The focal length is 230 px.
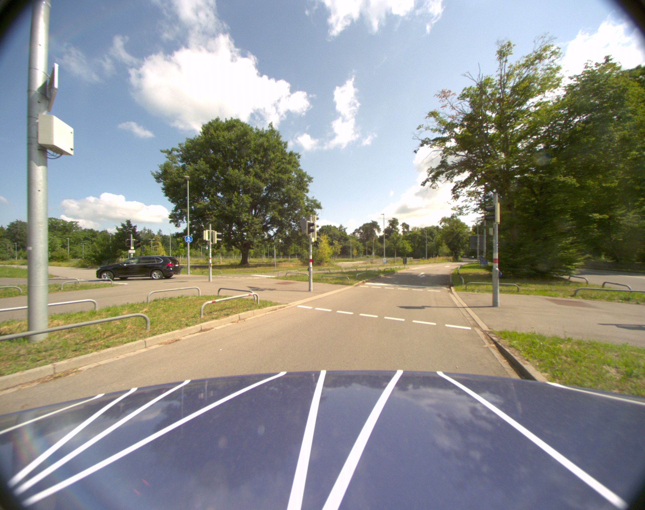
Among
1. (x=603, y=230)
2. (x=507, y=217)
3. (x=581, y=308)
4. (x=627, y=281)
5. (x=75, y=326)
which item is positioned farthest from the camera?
(x=603, y=230)

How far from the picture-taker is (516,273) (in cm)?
1348

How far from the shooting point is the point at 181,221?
3173cm

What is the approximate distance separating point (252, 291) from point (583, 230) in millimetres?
44667

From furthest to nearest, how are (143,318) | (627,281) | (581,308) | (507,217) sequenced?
(627,281), (507,217), (581,308), (143,318)

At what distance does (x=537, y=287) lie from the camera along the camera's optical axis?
37.8ft

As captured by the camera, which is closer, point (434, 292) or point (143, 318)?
point (143, 318)

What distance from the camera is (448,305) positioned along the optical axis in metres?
8.32

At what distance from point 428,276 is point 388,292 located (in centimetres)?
1064

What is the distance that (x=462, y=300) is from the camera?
9.11 metres

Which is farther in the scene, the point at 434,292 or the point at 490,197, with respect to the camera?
the point at 490,197

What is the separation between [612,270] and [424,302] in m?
31.4

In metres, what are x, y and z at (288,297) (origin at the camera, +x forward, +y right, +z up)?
(9.51, -1.50, -1.66)

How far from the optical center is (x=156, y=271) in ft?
52.7

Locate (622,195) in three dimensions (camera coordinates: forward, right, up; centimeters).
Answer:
(2252, 2975, 616)

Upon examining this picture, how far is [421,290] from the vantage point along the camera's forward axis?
11.8 metres

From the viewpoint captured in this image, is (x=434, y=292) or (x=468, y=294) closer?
(x=468, y=294)

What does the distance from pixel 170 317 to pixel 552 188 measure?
790 inches

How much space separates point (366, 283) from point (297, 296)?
6056mm

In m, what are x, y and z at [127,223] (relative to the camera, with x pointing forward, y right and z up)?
(30.54, -26.41, 4.66)

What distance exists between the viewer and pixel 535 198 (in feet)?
48.9

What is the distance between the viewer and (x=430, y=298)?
961 cm

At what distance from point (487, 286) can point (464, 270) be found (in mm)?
13806
